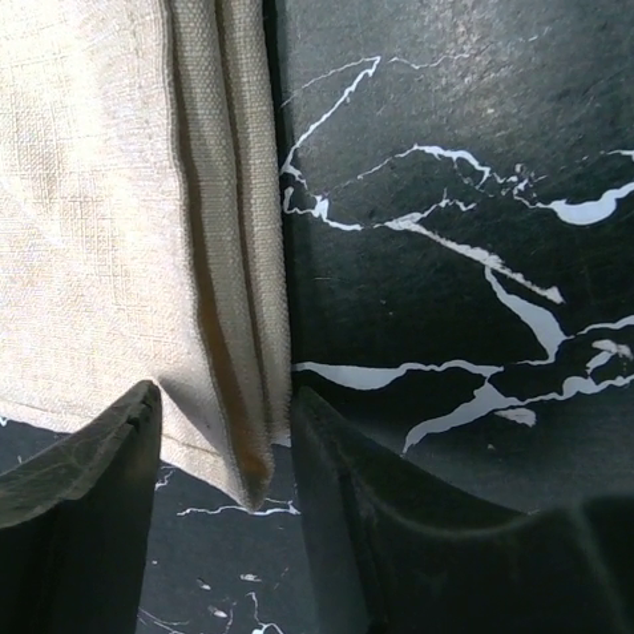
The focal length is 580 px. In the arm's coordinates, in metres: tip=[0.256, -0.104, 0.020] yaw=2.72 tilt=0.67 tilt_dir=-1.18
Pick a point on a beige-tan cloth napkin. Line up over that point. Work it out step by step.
Beige-tan cloth napkin: at (19, 146)
Where the gripper would land: (225, 392)
Offset right in the image ≈ -0.068 m
Offset up in the image ≈ 0.057 m
Image right, in the arm's axes = (cos(yaw), sin(yaw)) = (cos(2.72), sin(2.72)) = (-0.912, 0.409)
Image up, in the arm's axes = (-sin(yaw), cos(yaw)) = (-0.409, -0.912)
Move = offset right · image right + offset up · image up = -0.068 · (-0.912, 0.409) + 0.057 · (-0.409, -0.912) = (0.039, -0.080) m
Target = tip + move = (0.256, -0.104) + (0.039, -0.080) = (0.295, -0.184) m
Distance to move = √(0.039² + (-0.080)²) = 0.089 m
Lined up to begin with (within 0.02 m)? 0.089 ≥ 0.02, so no
